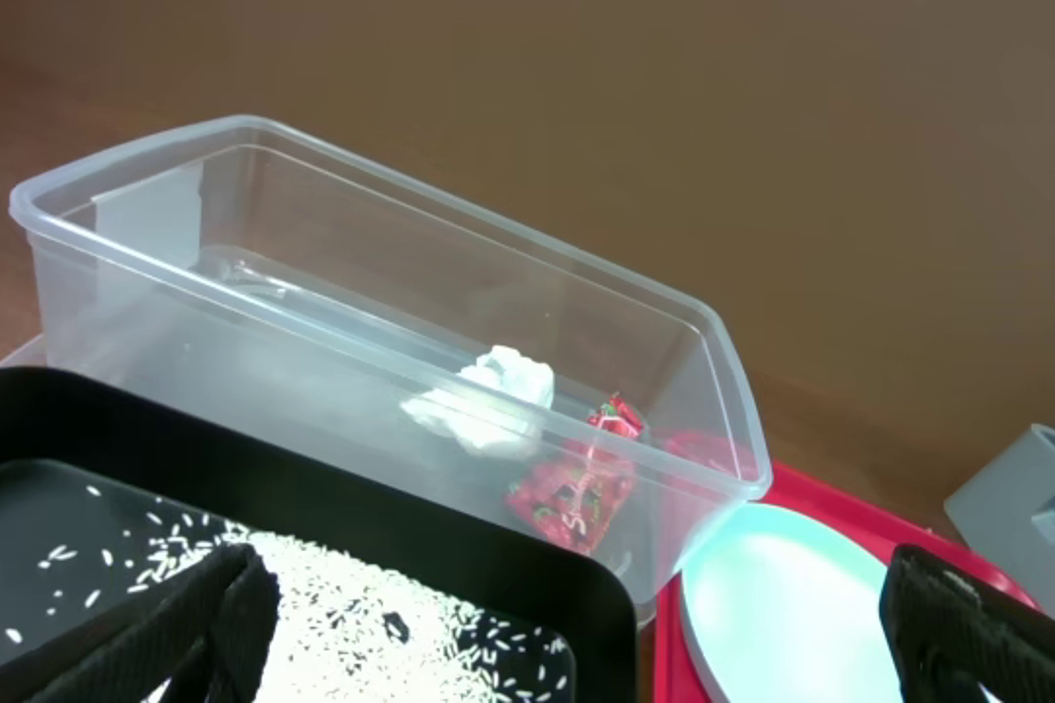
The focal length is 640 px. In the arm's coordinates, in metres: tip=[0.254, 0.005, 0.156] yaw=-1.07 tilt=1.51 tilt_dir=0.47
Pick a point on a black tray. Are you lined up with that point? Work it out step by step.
Black tray: pixel (59, 436)
Going straight down, the gripper lands: below the picture
Offset right in the picture ≈ -0.161 m
Offset up in the picture ≈ 0.137 m
Picture right, in the arm's axes = (cos(yaw), sin(yaw)) = (cos(-1.07), sin(-1.07)) = (0.480, -0.877)
Picture up, in the arm's axes = (-sin(yaw), cos(yaw)) = (0.877, 0.480)
Move = offset right × picture right + offset up × picture up = -0.161 × (0.480, -0.877) + 0.137 × (0.877, 0.480) = (0.043, 0.207) m
Goal = tip + move = (0.254, 0.005) + (0.043, 0.207) = (0.297, 0.212) m
Length of the move = √(0.043² + 0.207²) = 0.211 m
Lined up (within 0.02 m)? 0.211 ≥ 0.02, so no
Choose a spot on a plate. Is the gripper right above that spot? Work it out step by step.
Plate: pixel (780, 578)
Going straight down, the gripper lands: below the picture
Offset right in the picture ≈ 0.202 m
Offset up in the picture ≈ 0.193 m
Picture right, in the arm's axes = (cos(yaw), sin(yaw)) = (cos(-1.07), sin(-1.07)) = (0.480, -0.877)
Picture up, in the arm's axes = (-sin(yaw), cos(yaw)) = (0.877, 0.480)
Move = offset right × picture right + offset up × picture up = 0.202 × (0.480, -0.877) + 0.193 × (0.877, 0.480) = (0.266, -0.085) m
Goal = tip + move = (0.254, 0.005) + (0.266, -0.085) = (0.520, -0.080) m
Length of the move = √(0.266² + (-0.085)²) = 0.279 m
Lined up (within 0.02 m)? 0.279 ≥ 0.02, so no
